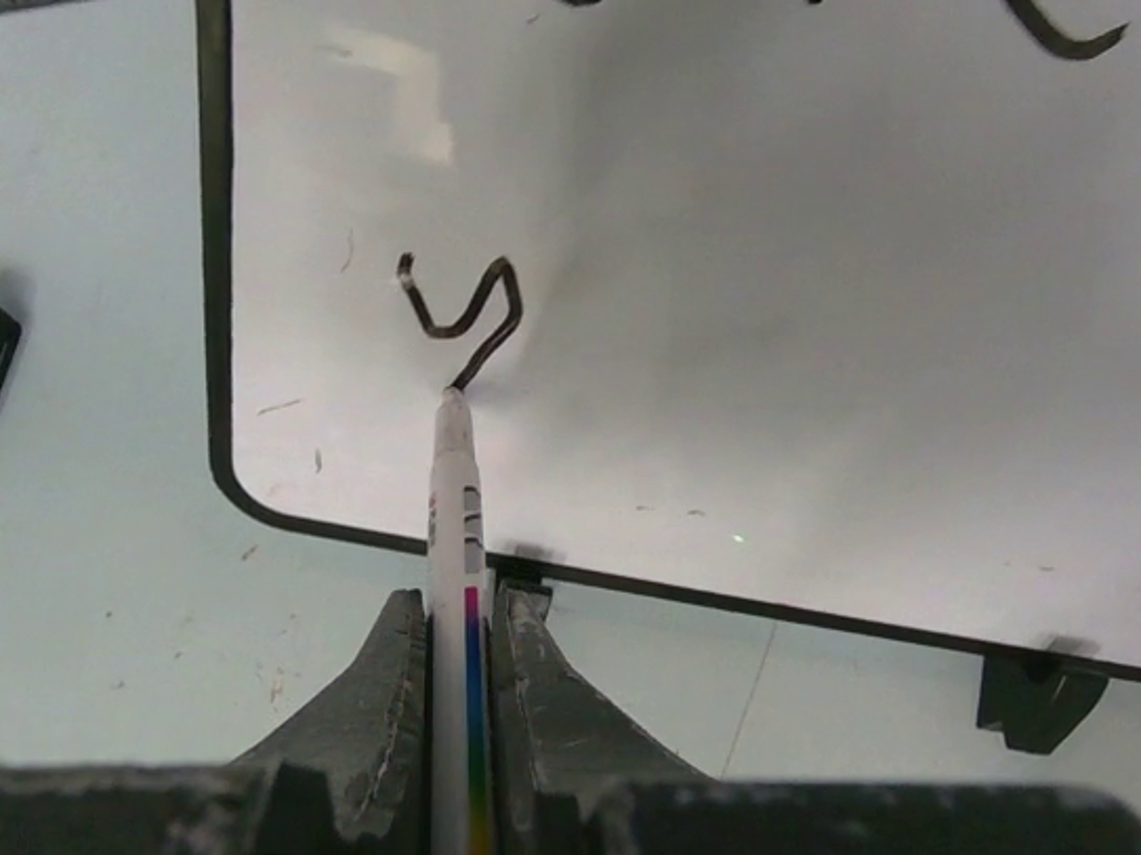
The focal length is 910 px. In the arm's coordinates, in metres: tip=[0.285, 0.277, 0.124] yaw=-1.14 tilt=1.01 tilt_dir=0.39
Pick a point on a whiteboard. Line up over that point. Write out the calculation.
Whiteboard: at (910, 389)
Spot straight below the gripper: (466, 611)
Offset right in the image ≈ 0.095 m
Offset up in the image ≈ 0.047 m
Image right, in the arm's axes = (cos(yaw), sin(yaw)) = (cos(-1.14), sin(-1.14)) = (0.418, -0.909)
Image up, in the arm's axes = (-sin(yaw), cos(yaw)) = (0.909, 0.418)
Move = offset right × image right + offset up × image up = 0.095 × (0.418, -0.909) + 0.047 × (0.909, 0.418) = (0.082, -0.067) m
Goal = tip + move = (0.285, 0.277) + (0.082, -0.067) = (0.367, 0.210) m
Length of the move = √(0.082² + (-0.067)²) = 0.106 m
Lined up before moving (within 0.02 m)? 0.106 ≥ 0.02, so no
